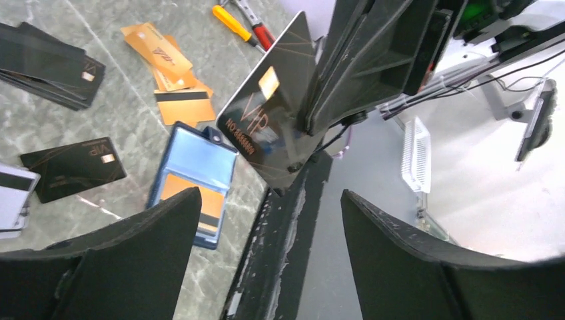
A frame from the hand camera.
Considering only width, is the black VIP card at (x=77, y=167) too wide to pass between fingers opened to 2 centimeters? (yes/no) Yes.
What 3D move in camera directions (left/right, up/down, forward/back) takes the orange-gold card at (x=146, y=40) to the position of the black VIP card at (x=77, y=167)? 3.1 centimeters to the left, 17.9 centimeters down, 9.5 centimeters back.
